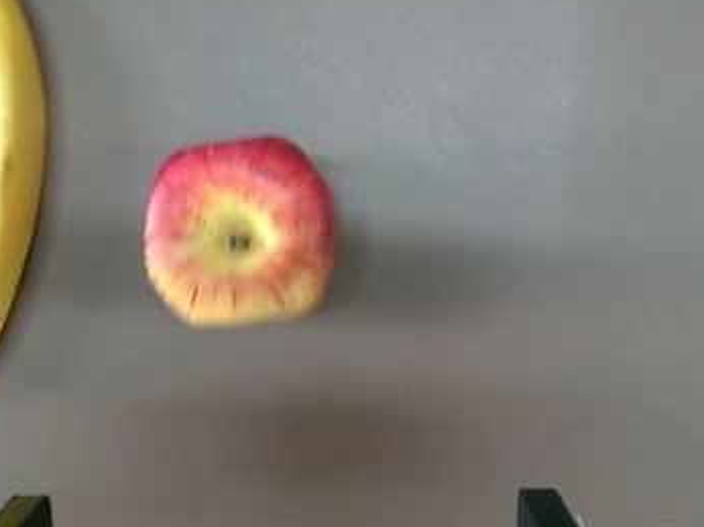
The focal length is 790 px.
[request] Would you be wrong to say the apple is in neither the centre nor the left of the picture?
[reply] yes
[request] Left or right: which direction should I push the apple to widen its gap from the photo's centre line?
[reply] left
